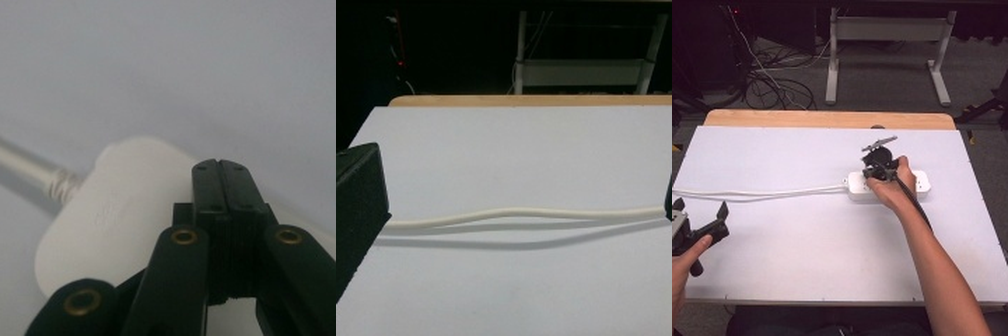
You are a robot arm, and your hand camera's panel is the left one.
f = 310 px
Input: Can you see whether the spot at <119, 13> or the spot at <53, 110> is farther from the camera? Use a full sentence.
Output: Comparing the spot at <119, 13> with the spot at <53, 110>, the object at greater depth is the spot at <119, 13>.
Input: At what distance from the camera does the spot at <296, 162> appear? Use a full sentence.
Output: The camera is separated from the spot at <296, 162> by 16cm.
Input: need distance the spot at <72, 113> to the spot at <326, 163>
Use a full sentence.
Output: The actual distance between the spot at <72, 113> and the spot at <326, 163> is close to 14cm.
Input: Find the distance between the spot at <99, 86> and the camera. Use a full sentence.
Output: In this image, the depth of the spot at <99, 86> is roughly 17cm.
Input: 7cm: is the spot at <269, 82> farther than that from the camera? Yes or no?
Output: yes
